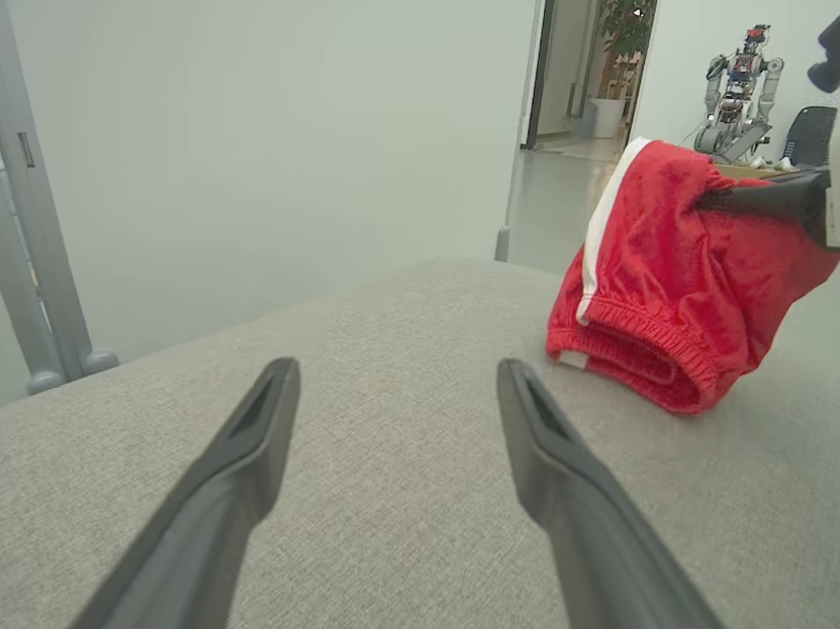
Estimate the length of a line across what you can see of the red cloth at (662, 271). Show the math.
Actual size ≈ 13.1 cm
Opposite edges: (587, 236), (778, 325)
Apparent size = √((778 - 587)² + (325 - 236)²) = 211 px
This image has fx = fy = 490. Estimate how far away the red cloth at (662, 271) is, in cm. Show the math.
Depth = focal length × actual size / apparent size = 490 × 13.1 / 211 = 30.4 cm
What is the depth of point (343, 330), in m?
0.406
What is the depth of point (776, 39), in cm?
272.3
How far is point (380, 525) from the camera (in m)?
0.224
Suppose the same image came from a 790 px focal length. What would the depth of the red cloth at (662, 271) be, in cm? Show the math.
Depth = focal length × actual size / apparent size = 790 × 13.1 / 211 = 49.0 cm
